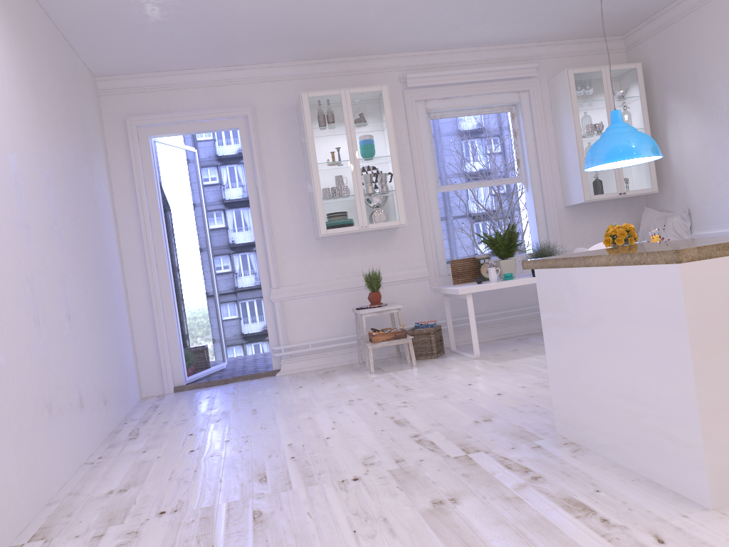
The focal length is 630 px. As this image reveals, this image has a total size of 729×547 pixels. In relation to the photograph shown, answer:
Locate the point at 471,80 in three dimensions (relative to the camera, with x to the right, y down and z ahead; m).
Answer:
(1.07, -1.93, 6.29)

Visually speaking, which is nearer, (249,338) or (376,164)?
(376,164)

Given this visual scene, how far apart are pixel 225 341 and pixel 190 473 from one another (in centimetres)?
609

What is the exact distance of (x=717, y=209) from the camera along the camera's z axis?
574 centimetres

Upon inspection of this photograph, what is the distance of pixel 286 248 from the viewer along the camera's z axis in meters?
6.04

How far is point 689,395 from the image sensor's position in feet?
6.73

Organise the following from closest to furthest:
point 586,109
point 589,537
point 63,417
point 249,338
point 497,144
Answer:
1. point 589,537
2. point 63,417
3. point 586,109
4. point 497,144
5. point 249,338

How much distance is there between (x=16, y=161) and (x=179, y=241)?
303 cm

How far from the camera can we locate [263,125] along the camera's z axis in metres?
6.00

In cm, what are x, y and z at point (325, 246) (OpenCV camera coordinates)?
(-38, -26, 610)

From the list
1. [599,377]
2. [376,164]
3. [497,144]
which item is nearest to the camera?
[599,377]

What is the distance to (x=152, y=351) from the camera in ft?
19.0

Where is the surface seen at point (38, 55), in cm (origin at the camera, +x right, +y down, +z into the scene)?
(-205, -137, 397)

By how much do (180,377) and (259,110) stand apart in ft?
8.58

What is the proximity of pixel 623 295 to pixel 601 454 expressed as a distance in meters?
0.75

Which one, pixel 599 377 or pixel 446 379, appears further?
pixel 446 379

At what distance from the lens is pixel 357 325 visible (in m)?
5.91

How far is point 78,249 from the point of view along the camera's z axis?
169 inches

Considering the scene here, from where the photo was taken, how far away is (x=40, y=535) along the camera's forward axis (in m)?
2.64

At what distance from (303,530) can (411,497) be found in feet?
1.47

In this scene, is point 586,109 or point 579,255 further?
point 586,109

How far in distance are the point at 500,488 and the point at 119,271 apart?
418 centimetres

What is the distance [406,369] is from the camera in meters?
5.36
